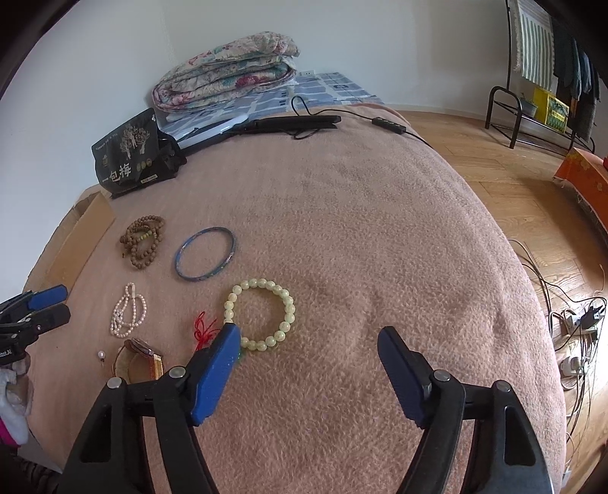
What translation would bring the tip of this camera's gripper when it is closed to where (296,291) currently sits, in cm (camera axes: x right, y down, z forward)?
(-0.8, -1.5, 5.6)

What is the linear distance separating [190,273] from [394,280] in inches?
7.41

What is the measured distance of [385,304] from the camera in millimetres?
165

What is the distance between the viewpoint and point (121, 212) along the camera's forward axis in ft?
1.140

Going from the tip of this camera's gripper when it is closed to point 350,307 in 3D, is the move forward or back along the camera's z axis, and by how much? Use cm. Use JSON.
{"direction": "forward", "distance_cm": 4.0}

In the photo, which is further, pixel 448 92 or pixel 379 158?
pixel 448 92

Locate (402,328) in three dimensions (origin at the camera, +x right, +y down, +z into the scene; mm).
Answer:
(69, 45, 151)

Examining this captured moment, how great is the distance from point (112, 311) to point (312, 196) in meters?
0.272

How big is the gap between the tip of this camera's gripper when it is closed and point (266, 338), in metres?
0.050

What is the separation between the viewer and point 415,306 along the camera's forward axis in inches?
6.28

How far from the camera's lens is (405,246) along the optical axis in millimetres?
194

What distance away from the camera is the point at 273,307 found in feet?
0.589

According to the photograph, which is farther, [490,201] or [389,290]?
[490,201]

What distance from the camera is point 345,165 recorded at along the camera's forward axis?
0.287 meters

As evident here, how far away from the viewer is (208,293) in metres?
0.196

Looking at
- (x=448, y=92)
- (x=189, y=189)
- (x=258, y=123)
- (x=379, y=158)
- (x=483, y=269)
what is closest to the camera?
(x=483, y=269)

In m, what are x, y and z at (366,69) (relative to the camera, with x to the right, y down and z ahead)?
(0.407, -1.289, 1.109)

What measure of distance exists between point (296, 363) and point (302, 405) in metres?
0.029

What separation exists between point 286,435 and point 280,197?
0.774ft

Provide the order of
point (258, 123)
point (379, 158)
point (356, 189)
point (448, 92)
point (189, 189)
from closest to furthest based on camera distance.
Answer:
point (356, 189) < point (379, 158) < point (189, 189) < point (258, 123) < point (448, 92)

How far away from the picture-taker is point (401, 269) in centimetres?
18.0

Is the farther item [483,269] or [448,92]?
[448,92]

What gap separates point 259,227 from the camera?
23.6cm

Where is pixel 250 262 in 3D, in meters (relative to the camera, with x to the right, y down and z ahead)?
(-0.049, -0.001, 0.209)

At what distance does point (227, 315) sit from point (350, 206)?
15.9cm

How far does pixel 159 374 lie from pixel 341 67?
1709 millimetres

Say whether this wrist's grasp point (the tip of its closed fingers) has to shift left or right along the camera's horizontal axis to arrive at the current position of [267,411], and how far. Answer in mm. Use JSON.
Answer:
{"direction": "left", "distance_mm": 26}
